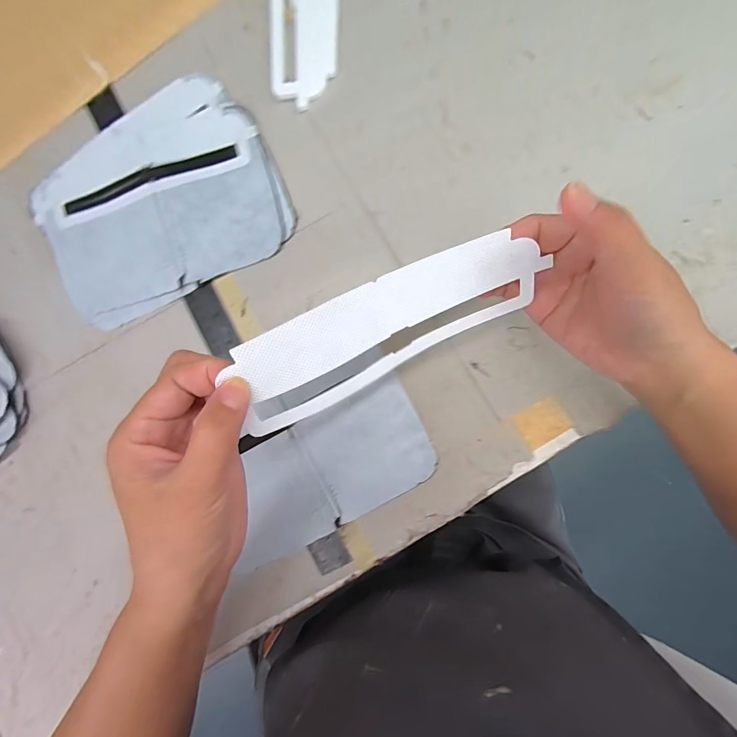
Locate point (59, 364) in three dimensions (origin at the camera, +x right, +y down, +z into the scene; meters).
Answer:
(-0.265, -0.003, 0.326)

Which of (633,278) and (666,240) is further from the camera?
(666,240)

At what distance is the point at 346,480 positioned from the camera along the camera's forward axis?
30.3cm

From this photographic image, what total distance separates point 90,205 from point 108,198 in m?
0.021

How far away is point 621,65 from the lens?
28.2cm

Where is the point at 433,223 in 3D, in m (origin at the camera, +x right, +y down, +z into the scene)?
(0.051, -0.112, 0.294)

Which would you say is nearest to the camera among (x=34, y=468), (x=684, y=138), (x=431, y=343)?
(x=431, y=343)

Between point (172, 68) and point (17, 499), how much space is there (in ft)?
1.285

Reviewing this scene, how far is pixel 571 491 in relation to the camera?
60.1cm

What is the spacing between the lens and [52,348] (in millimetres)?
325

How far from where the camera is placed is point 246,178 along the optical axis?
31.0 cm

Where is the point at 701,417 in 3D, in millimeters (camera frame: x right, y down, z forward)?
(185, 27, 211)

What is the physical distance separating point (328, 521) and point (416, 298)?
199 mm

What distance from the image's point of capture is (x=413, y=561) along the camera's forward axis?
0.370 metres

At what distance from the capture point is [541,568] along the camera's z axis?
0.279 m

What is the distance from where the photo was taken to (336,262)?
0.305 metres

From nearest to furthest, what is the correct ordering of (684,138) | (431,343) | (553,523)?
1. (431,343)
2. (684,138)
3. (553,523)

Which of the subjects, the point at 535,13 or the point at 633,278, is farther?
the point at 535,13

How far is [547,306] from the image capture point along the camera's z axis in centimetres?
24.2

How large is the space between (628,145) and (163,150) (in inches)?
14.35

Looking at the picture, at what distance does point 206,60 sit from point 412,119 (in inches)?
7.20

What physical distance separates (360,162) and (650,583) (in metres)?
0.648
